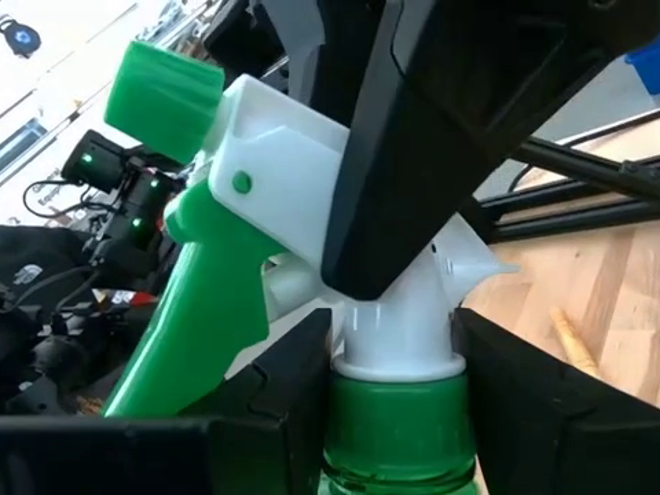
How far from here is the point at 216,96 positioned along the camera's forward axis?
0.244ft

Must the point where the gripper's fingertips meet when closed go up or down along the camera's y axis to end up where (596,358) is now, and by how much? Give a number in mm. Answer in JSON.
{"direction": "down", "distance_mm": 75}

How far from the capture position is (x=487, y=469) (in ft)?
0.271

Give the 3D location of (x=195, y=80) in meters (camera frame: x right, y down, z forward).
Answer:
(-0.022, -0.027, 0.073)

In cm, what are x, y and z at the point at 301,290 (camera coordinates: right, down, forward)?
(-0.5, 0.8, 8.6)

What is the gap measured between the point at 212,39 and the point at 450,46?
4.73 inches

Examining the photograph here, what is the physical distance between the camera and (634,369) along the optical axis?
1.114 ft

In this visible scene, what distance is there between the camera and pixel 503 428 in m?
0.075

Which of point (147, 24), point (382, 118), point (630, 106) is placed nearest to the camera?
point (382, 118)

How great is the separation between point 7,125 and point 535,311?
152.33 inches

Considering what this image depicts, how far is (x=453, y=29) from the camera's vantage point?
6.6cm

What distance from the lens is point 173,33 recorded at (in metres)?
3.685

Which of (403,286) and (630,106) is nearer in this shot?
(403,286)

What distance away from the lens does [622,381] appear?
340 mm

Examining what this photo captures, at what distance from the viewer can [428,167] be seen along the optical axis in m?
0.074

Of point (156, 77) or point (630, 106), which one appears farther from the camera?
point (630, 106)

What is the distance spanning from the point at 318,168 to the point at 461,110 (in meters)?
0.026

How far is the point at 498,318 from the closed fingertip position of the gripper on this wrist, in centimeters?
41.7

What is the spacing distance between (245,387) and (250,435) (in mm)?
21

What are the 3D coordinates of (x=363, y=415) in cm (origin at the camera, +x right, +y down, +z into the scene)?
(0.6, 3.1, 8.0)

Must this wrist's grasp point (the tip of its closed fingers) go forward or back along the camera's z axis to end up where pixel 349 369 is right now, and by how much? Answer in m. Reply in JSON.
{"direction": "back", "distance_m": 0.024}

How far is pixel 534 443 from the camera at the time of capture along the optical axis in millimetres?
65

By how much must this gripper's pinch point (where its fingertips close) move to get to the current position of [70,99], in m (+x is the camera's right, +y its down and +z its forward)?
(-1.961, -1.131, 3.293)

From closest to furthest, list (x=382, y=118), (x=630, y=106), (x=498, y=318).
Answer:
(x=382, y=118) → (x=498, y=318) → (x=630, y=106)

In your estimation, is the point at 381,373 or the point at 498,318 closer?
the point at 381,373

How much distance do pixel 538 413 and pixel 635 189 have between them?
43.4 centimetres

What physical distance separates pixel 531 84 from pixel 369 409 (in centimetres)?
6.3
